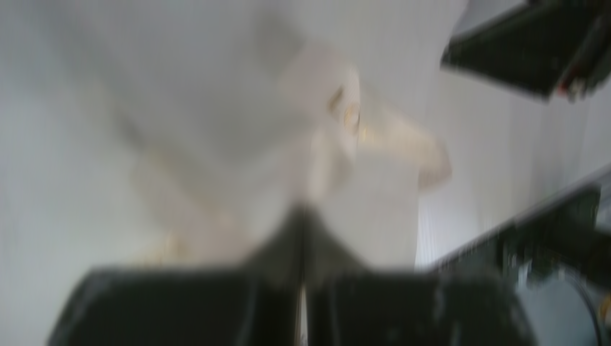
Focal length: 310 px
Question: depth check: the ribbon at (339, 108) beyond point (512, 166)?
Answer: Nope.

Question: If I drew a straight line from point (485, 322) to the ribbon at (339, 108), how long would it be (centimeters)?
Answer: 14.2 cm.

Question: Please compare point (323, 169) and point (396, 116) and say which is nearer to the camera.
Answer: Point (323, 169).

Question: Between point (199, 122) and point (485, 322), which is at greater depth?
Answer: Point (199, 122).

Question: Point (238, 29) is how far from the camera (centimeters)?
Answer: 22.7 cm.

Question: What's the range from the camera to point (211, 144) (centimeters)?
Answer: 24.6 cm.

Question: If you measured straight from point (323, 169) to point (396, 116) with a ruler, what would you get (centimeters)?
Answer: 16.7 cm.

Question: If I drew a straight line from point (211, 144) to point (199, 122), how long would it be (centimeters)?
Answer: 1.9 cm.

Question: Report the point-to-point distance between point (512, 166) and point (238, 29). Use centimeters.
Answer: 36.5 cm.

